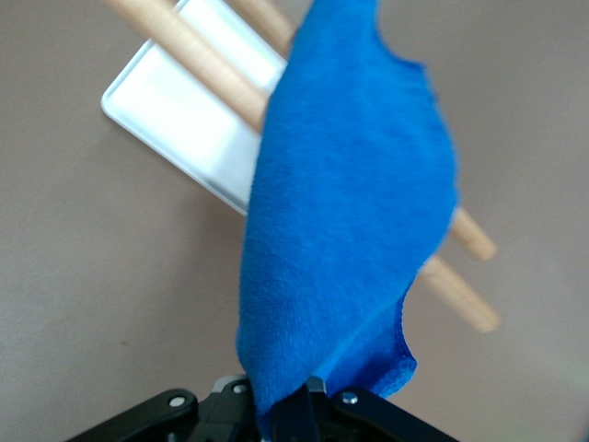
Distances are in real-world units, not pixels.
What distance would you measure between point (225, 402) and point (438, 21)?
33.0 centimetres

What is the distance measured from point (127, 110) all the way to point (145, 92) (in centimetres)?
1.7

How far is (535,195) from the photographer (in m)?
0.365

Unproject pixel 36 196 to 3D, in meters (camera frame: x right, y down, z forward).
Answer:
(-0.166, -0.018, 0.225)

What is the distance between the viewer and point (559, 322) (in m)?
0.404

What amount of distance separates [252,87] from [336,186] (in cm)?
4.7

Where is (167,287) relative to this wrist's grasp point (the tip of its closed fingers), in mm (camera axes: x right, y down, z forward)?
(-84, -17, 95)

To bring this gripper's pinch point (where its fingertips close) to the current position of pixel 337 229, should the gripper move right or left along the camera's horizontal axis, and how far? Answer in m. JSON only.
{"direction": "right", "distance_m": 0.025}

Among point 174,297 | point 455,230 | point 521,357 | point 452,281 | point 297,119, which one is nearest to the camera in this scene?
point 297,119

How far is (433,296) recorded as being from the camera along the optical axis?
34.0cm

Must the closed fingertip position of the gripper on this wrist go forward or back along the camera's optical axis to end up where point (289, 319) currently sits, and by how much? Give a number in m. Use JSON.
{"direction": "back", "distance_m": 0.050}

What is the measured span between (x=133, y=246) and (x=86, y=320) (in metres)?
0.060

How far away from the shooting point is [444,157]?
157 millimetres

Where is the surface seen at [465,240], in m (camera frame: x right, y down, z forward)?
(0.102, 0.010, 0.217)

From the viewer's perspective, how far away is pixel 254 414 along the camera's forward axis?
0.353 ft

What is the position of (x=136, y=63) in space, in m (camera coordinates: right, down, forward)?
(-0.105, -0.106, 0.231)

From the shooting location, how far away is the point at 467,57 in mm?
315

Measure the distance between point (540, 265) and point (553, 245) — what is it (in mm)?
27

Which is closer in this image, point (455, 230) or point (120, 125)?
point (455, 230)

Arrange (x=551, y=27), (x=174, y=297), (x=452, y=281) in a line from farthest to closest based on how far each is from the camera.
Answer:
(x=551, y=27) > (x=174, y=297) > (x=452, y=281)

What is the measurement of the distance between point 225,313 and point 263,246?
0.170 m

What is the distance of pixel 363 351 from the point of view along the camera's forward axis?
150 millimetres

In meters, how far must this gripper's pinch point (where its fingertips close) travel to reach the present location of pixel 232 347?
0.130

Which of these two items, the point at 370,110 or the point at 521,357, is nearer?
the point at 370,110

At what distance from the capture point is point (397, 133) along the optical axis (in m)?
0.147

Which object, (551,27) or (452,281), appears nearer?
(452,281)

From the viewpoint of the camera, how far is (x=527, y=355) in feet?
1.294
